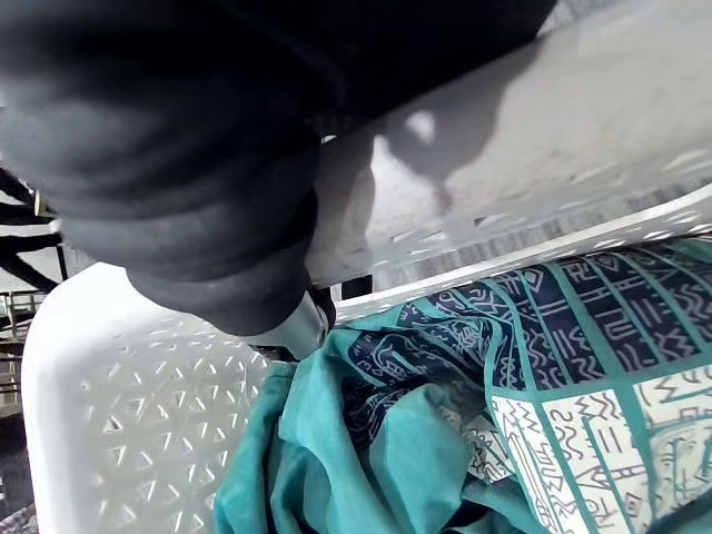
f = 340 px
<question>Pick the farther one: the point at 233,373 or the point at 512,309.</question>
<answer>The point at 233,373.</answer>
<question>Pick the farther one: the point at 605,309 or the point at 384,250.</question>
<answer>The point at 605,309.</answer>
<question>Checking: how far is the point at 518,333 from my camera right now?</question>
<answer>0.134 m.</answer>
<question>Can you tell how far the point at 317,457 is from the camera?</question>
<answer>0.145 m.</answer>
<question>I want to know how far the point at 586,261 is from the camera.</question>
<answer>0.137 m.</answer>
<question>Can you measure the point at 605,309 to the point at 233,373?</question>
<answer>0.172 m.</answer>
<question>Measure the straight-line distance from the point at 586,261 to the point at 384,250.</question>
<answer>0.105 m.</answer>
